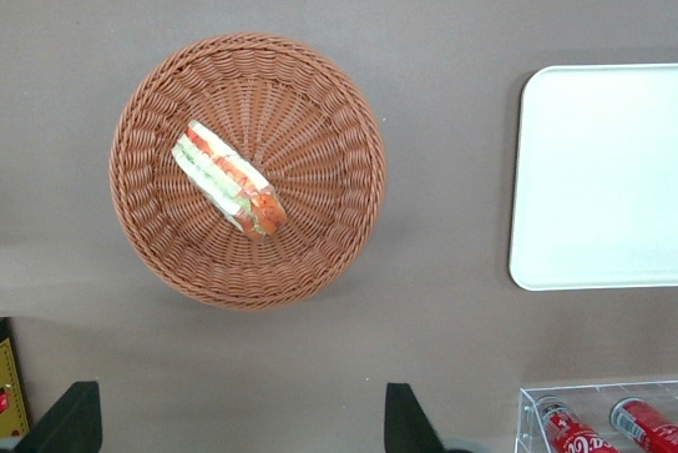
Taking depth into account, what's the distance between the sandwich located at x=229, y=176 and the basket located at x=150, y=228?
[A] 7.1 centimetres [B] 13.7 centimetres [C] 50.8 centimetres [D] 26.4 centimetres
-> B
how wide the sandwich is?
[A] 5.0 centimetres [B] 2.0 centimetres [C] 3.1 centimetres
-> A
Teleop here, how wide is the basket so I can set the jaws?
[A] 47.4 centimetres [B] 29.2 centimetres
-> B
